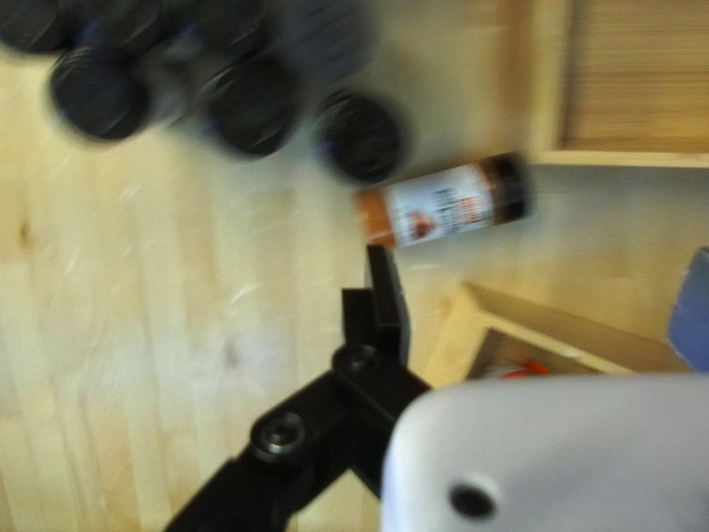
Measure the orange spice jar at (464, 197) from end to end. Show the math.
Real size ~ 10.5 cm
Endpoints: (362, 223), (526, 182)
Size in pixels = sqrt((526 - 362)**2 + (223 - 182)**2) = 169 px
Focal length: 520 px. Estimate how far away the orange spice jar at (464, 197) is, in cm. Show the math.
Depth = focal length * real size / size in pixels = 520 * 10.5 / 169 = 32.3 cm
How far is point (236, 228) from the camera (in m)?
0.373
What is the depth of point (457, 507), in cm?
7.1
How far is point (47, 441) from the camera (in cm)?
43.4
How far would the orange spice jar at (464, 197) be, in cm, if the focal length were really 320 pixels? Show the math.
Depth = focal length * real size / size in pixels = 320 * 10.5 / 169 = 19.9 cm
